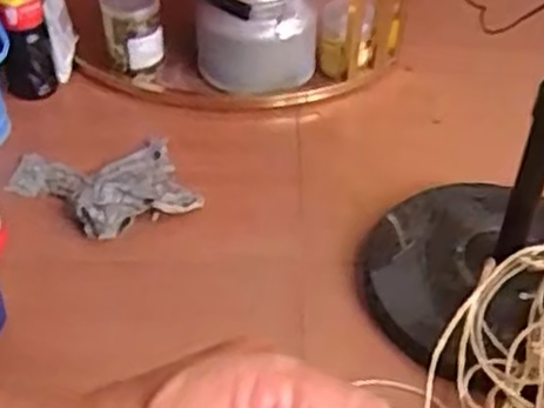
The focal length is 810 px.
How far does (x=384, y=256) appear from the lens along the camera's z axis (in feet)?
4.017

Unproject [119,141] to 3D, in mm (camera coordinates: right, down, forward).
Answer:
(-239, -98, 1275)

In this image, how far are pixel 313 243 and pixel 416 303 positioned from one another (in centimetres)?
18.9

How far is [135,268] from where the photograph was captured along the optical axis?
1.105m

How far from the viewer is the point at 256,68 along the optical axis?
1.317m

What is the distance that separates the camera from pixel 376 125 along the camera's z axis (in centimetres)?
137.5

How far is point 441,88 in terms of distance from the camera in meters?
1.344

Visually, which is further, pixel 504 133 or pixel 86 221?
pixel 504 133

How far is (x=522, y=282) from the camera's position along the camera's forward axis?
100.8cm

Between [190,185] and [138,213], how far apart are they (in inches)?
4.50

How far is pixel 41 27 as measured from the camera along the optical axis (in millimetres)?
1242

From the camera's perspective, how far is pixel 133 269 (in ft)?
3.627

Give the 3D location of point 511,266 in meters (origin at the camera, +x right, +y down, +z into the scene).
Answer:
(0.289, 0.075, 0.973)

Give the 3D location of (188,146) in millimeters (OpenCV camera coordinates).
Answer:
(-127, -88, 1240)

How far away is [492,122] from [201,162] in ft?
1.569

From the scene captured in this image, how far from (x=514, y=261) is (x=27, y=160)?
721mm

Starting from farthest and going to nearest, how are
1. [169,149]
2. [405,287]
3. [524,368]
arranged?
[169,149], [405,287], [524,368]

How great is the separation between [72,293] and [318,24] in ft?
1.945

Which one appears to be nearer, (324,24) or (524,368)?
(524,368)

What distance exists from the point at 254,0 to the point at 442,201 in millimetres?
422

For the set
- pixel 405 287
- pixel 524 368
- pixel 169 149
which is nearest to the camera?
pixel 524 368

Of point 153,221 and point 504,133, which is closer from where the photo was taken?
point 153,221

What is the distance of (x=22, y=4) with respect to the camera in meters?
1.194
